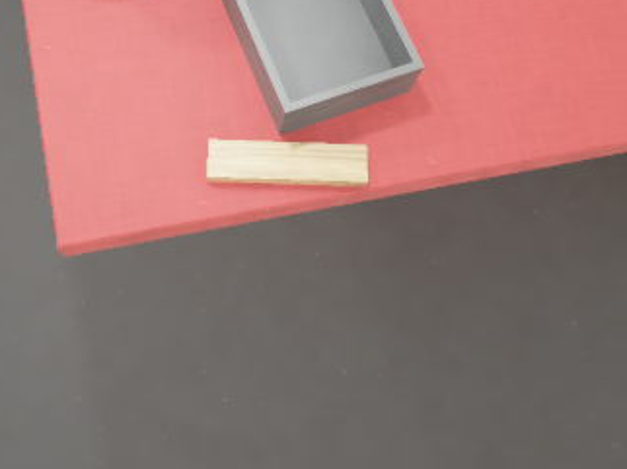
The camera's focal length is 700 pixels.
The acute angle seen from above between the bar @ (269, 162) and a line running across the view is 1 deg.
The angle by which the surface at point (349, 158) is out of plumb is 90 deg.
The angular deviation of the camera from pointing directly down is 18 deg.
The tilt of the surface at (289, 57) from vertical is 90 deg.
